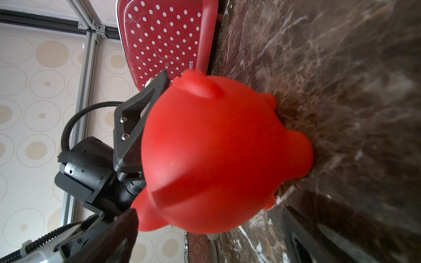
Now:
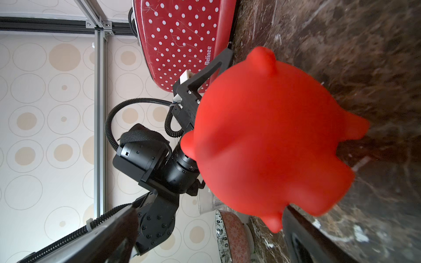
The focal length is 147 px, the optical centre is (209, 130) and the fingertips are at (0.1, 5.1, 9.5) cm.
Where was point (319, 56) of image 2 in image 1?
[266, 86]
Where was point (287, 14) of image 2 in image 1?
[249, 43]
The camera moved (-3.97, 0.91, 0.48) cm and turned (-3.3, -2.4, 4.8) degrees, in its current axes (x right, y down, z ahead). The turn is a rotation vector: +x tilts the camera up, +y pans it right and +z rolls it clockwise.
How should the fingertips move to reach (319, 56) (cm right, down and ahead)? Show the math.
Match in image 1: (266, 86)
Lens distortion: small
Without the rotation = (266, 86) rotated by (3.3, 2.4, -4.8) degrees = (270, 71)
Shift in x = 270 - 319 = -49 px
Pixels from centre = 270 - 209 = 61 px
Depth = (focal length × move right - pixels from centre × move ahead) / shift = (147 × (-3.97) - 61 × 0.48) / (-49) = (-583.59 - 29.28) / (-49) = -612.87 / (-49) = 12.5 cm
Right of the camera ≈ 9.3 cm
Down from the camera ≈ -5.9 cm
From the fingertips = (right, down, depth) - fingertips = (9.3, -5.9, 12.5) - (0.1, 5.1, 9.5) = (9.2, -11.0, 3.0) cm
If I closed now, would that point be between the fingertips? no
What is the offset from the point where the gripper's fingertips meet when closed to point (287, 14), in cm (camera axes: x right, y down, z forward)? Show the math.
Match in image 1: (249, 43)
Lens distortion: small
Without the rotation = (249, 43) rotated by (3.3, 2.4, -4.8) degrees = (249, 27)
Shift in x = 249 - 287 = -38 px
Pixels from centre = 249 - 209 = 40 px
Depth = (focal length × move right - pixels from centre × move ahead) / shift = (147 × (-3.97) - 40 × 0.48) / (-38) = (-583.59 - 19.2) / (-38) = -602.79 / (-38) = 15.9 cm
Right of the camera ≈ 8.4 cm
Down from the camera ≈ -11.7 cm
From the fingertips = (right, down, depth) - fingertips = (8.4, -11.7, 15.9) - (0.1, 5.1, 9.5) = (8.3, -16.8, 6.4) cm
If I closed now, would that point be between the fingertips? no
